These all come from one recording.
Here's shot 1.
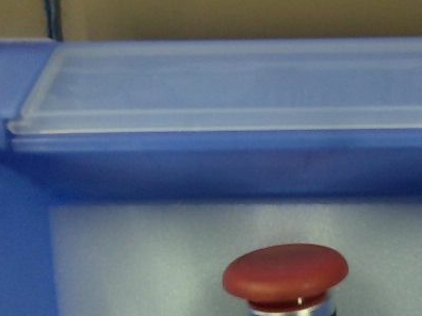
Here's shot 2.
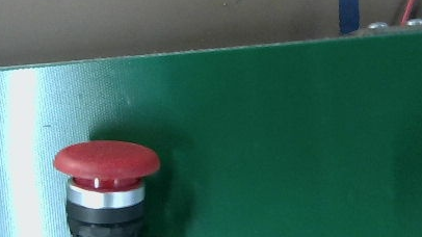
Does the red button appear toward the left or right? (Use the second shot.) left
